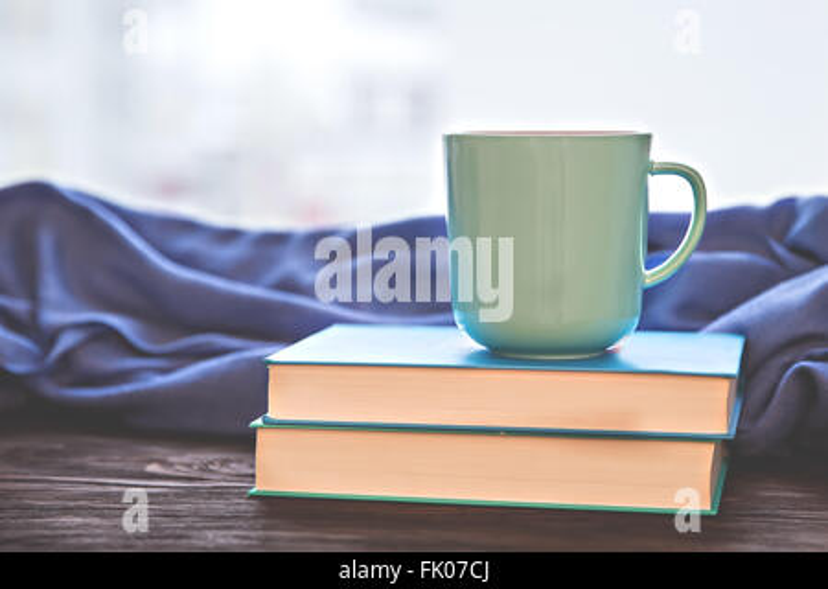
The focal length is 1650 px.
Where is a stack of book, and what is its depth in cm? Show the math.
Location: (497, 422)
Endpoints: (254, 422), (733, 422)
Apparent size = 733 - 254 = 479 px
Real size ≈ 19.6 cm
Depth = focal length * real size / apparent size = 1650 * 19.6 / 479 = 67.5 cm
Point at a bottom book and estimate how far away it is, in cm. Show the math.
Location: (490, 468)
Endpoints: (258, 457), (722, 475)
Apparent size = sqrt((722 - 258)^2 + (475 - 457)^2) = 464 px
Real size ≈ 19.0 cm
Depth = focal length * real size / apparent size = 1650 * 19.0 / 464 = 67.6 cm
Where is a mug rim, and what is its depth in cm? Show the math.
Location: (547, 133)
Endpoints: (444, 135), (650, 133)
Apparent size = sqrt((650 - 444)^2 + (135 - 133)^2) = 206 px
Real size ≈ 8.9 cm
Depth = focal length * real size / apparent size = 1650 * 8.9 / 206 = 71.3 cm
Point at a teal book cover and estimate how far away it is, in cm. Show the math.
Location: (477, 358)
Endpoints: (267, 358), (738, 372)
Apparent size = sqrt((738 - 267)^2 + (372 - 358)^2) = 471 px
Real size ≈ 20.4 cm
Depth = focal length * real size / apparent size = 1650 * 20.4 / 471 = 71.5 cm
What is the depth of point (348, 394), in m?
0.69
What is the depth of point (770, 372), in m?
0.75
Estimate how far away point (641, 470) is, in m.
0.66
